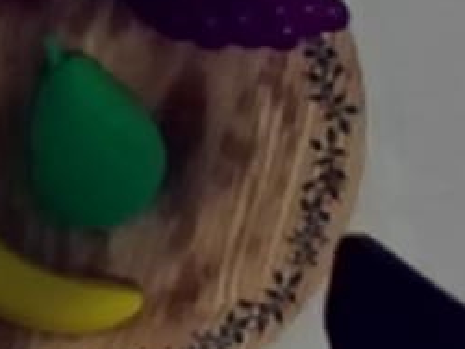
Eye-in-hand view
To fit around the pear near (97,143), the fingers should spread 5.7 centimetres.
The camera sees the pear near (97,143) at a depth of 30.9 centimetres.
